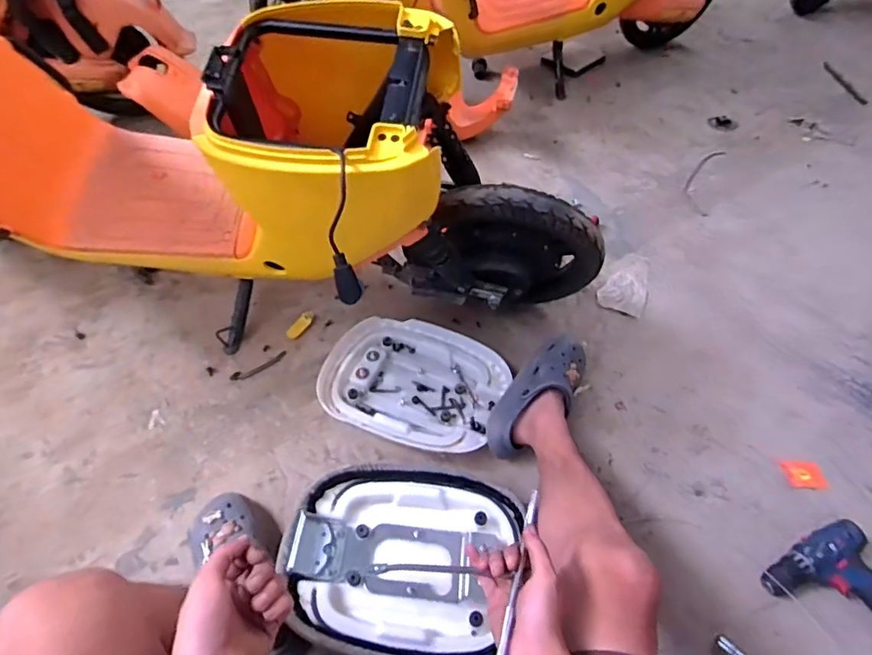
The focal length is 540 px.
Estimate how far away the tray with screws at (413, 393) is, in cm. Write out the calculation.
Opposite edges: (317, 375), (486, 443)
Physical size: about 35.3 cm
Size in pixels = sqrt((486 - 317)^2 + (443 - 375)^2) = 182 px
Distance from the camera = focal length * physical size / size in pixels = 540 * 35.3 / 182 = 104.7 cm
